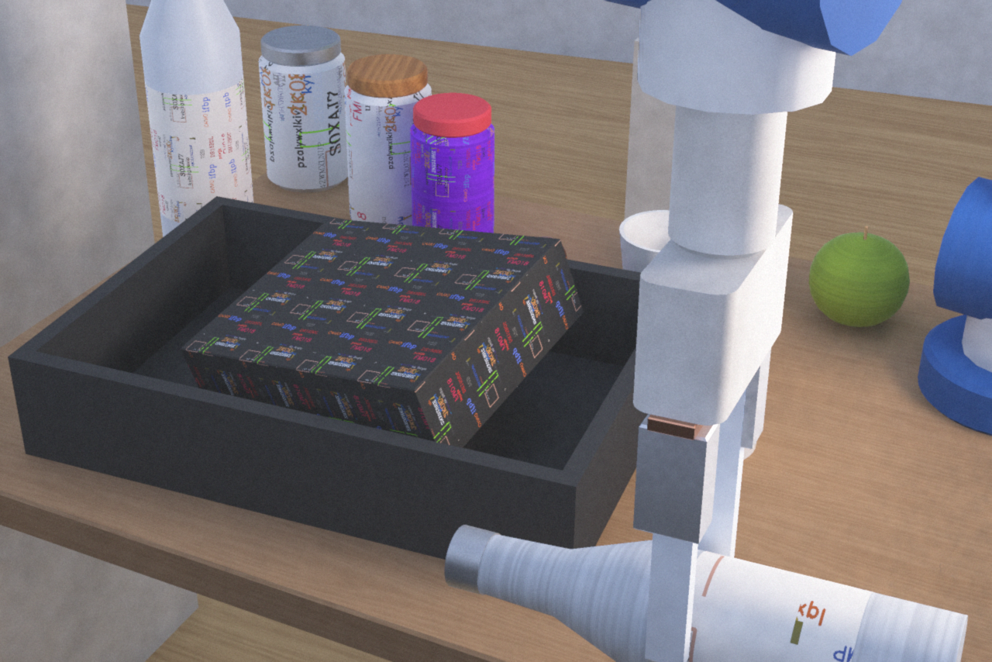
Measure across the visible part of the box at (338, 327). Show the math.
Real span ≈ 23.0 cm
Edges: (217, 316), (552, 347)
Span in pixels = √((552 − 217)² + (347 − 316)²) = 336 px
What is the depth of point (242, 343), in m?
0.966
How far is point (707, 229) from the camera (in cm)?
56.7
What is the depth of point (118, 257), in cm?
152.1
